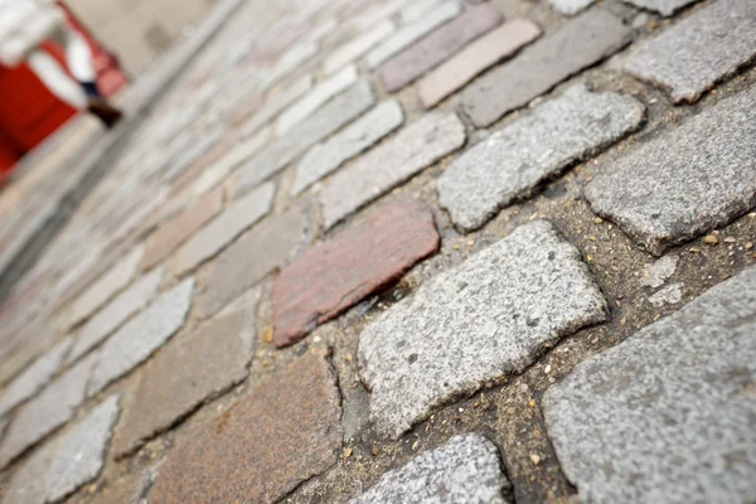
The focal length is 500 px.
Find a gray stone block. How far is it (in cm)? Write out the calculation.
Position in the image: (476, 324)
Edge pixels: (371, 395), (580, 258)
Span in the image = sqrt((580 - 371)^2 + (395 - 258)^2) = 250 px
Actual span ≈ 21.0 cm
Depth = focal length * actual span / span in the image = 500 * 21.0 / 250 = 42.0 cm
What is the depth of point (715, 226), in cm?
39.0
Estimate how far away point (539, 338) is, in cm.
39.5
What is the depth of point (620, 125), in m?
0.479
